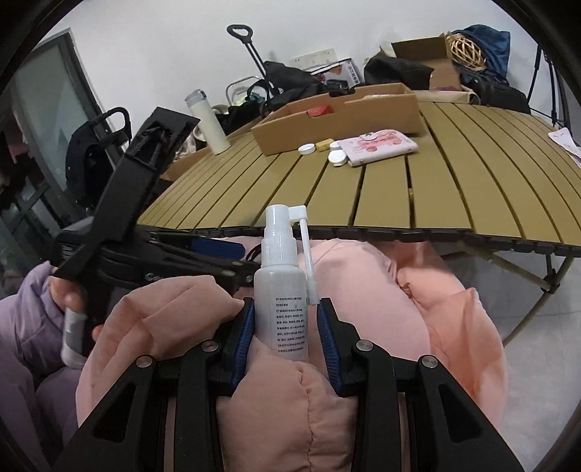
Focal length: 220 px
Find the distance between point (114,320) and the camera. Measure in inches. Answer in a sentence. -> Measured from the camera, point (114,320) is 2.7 inches away.
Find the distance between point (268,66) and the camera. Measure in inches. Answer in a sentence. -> Measured from the camera, point (268,66) is 30.6 inches away.
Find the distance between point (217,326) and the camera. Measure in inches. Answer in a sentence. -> Measured from the camera, point (217,326) is 3.6 inches away.
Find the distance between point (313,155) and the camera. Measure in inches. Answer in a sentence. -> Measured from the camera, point (313,155) is 13.8 inches away.
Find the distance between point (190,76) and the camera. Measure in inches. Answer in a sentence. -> Measured from the camera, point (190,76) is 43.2 inches away.
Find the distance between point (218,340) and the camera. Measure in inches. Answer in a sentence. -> Measured from the camera, point (218,340) is 3.4 inches away.
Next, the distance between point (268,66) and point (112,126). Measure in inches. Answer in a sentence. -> distance from point (268,66) to point (112,126) is roughly 54.0 inches
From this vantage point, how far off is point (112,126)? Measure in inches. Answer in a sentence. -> The picture puts point (112,126) at a depth of 46.2 inches.
